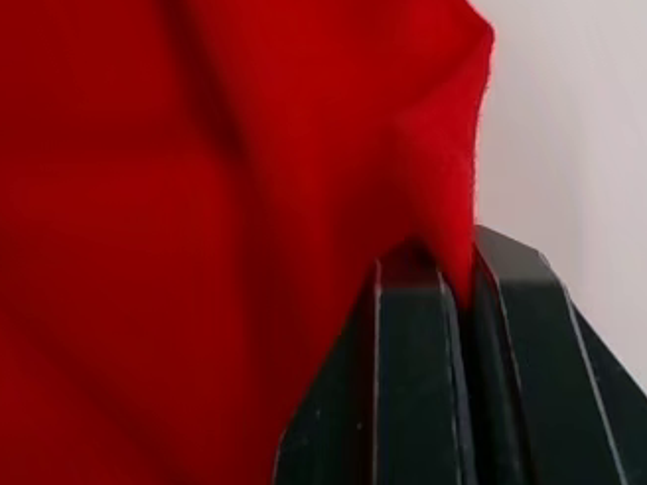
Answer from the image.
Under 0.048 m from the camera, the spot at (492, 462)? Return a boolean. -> False
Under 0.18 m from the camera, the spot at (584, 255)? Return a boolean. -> True
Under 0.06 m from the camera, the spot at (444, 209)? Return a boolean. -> False
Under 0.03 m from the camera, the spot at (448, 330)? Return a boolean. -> False
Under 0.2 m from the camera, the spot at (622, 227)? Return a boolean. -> True
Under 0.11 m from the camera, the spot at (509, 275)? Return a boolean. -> True
